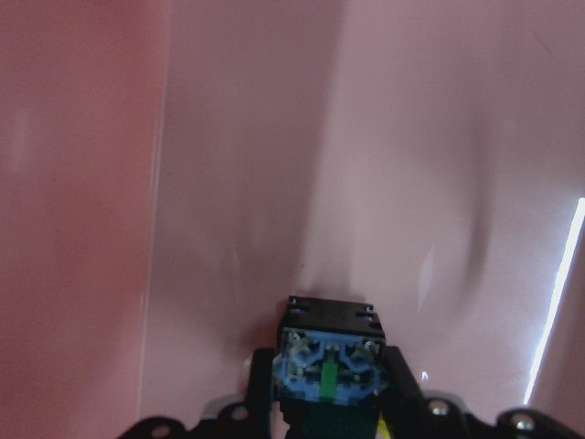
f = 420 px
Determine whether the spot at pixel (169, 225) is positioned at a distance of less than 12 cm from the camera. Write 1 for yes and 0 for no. 0
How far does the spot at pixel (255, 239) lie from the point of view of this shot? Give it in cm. 16.3
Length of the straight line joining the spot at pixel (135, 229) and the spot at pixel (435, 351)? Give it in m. 0.126
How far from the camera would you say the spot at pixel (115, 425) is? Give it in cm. 17.0
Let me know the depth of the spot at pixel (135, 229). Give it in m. 0.160
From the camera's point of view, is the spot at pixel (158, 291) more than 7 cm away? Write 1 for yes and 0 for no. 1
